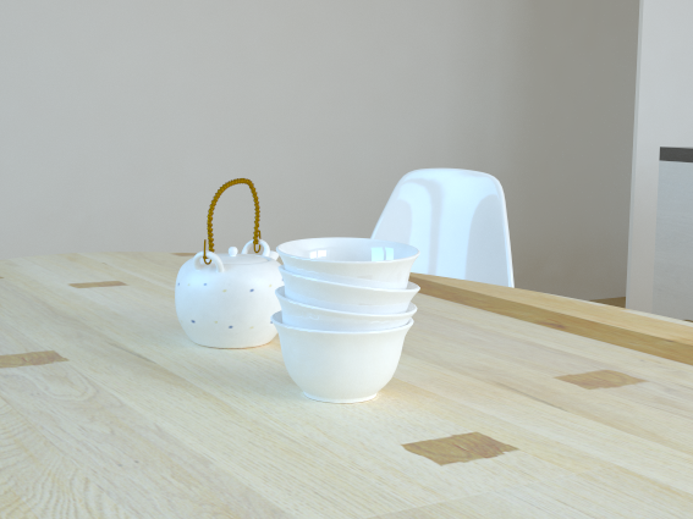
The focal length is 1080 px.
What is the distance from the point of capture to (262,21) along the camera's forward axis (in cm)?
484

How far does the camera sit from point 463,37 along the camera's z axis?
5.45m

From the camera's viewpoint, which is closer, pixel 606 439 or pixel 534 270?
pixel 606 439

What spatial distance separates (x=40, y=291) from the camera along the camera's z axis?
1748mm

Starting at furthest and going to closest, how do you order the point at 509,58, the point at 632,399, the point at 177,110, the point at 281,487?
1. the point at 509,58
2. the point at 177,110
3. the point at 632,399
4. the point at 281,487

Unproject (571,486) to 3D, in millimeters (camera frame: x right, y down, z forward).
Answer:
(184, 185, 895)

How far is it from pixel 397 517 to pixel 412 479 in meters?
0.09

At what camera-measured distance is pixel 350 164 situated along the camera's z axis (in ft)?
17.0

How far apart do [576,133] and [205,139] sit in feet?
7.29

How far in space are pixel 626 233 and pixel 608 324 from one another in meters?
4.81

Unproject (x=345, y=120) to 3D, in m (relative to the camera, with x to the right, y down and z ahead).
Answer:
(-0.01, -0.67, 5.14)

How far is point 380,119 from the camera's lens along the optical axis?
5.25 metres

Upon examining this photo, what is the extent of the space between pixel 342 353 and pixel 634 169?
3439mm

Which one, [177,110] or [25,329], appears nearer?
[25,329]

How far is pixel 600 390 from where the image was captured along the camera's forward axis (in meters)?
1.21

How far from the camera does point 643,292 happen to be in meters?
4.41

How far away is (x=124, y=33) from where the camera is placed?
4.51 m

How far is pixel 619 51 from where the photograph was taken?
6.03m

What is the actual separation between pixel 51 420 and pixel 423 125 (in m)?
4.47

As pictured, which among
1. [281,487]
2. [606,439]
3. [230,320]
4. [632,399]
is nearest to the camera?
[281,487]

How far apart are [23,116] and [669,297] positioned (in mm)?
2633

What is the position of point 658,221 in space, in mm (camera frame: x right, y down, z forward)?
(902, -110, 3129)

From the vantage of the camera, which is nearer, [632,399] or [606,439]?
[606,439]
